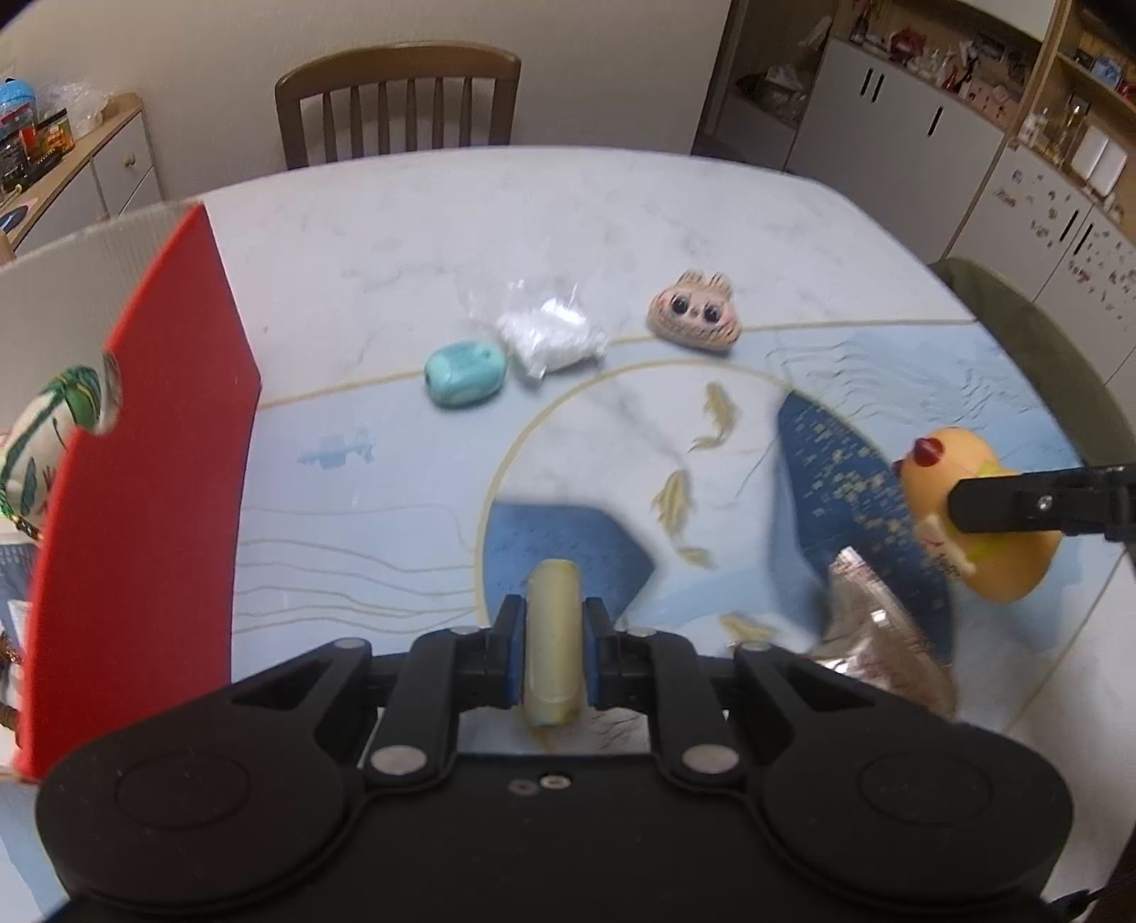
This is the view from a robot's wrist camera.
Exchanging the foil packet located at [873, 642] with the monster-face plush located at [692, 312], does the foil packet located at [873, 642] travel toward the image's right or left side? left
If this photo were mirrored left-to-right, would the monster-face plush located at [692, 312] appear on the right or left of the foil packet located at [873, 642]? right
